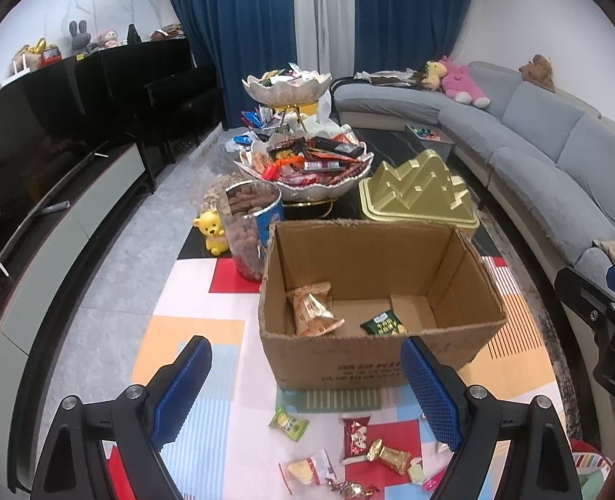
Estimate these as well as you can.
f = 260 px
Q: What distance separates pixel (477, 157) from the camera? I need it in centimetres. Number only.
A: 116.6
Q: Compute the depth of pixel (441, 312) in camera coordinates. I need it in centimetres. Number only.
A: 33.1
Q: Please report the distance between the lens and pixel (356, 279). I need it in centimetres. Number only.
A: 35.5
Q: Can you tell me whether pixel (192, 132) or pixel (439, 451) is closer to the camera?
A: pixel (439, 451)
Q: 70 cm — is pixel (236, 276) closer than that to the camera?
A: Yes.
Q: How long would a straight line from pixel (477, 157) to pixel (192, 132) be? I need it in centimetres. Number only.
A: 191.8
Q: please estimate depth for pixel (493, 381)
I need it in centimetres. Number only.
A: 27.2
